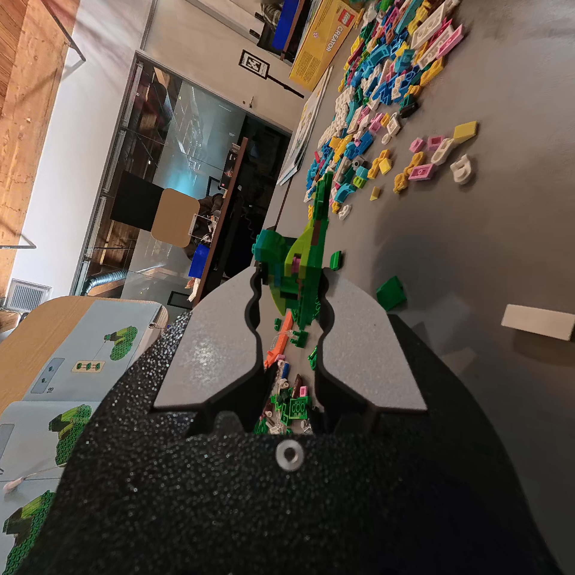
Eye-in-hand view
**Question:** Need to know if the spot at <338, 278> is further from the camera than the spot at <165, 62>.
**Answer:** no

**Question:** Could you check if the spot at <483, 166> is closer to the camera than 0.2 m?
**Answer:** yes

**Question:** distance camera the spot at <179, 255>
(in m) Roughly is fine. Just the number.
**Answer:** 3.6

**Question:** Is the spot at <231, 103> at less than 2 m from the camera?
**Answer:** no

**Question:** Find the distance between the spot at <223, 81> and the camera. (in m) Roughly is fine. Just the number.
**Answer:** 3.5

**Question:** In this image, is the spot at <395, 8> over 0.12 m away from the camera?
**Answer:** yes

